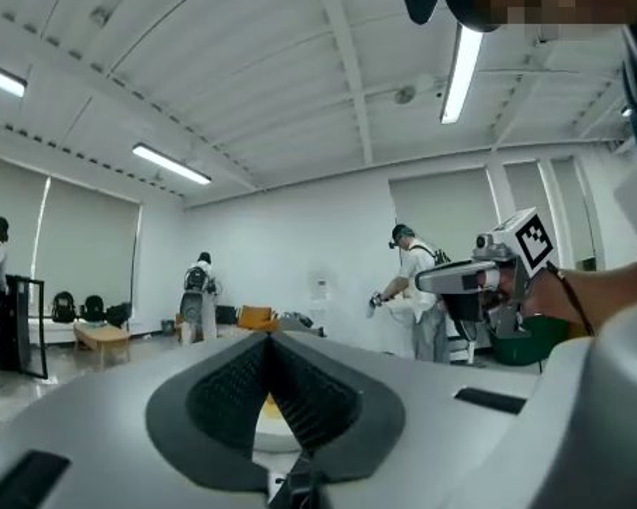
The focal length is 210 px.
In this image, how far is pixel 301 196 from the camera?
375.4 cm

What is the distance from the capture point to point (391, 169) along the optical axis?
339.7cm

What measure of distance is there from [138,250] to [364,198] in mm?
4456

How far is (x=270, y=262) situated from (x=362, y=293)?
1.661 m

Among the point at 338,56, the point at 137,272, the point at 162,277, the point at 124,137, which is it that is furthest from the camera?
the point at 162,277

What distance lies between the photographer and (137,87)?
1.205 m

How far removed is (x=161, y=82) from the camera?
1.255 m

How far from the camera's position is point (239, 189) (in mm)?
3893

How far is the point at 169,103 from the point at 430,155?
3.679 meters

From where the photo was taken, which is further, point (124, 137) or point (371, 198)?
point (371, 198)

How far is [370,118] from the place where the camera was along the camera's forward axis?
7.854ft

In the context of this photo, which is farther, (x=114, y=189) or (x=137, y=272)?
(x=137, y=272)

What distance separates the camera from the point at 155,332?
11.903ft

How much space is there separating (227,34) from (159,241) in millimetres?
4244

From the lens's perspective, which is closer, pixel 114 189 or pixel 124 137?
pixel 124 137

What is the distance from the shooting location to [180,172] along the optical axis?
7.787ft

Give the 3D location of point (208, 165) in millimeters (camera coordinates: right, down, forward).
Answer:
(-1819, -1500, 3045)

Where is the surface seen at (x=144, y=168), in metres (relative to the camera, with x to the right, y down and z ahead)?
(-3.013, -1.476, 2.724)

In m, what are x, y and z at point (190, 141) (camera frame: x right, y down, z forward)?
(-1.581, -1.425, 2.117)

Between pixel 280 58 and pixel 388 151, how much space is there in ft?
7.701

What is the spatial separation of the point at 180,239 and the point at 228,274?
1.698m

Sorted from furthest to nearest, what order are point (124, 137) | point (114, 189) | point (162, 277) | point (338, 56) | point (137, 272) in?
1. point (162, 277)
2. point (137, 272)
3. point (114, 189)
4. point (124, 137)
5. point (338, 56)

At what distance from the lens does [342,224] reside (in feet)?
11.553
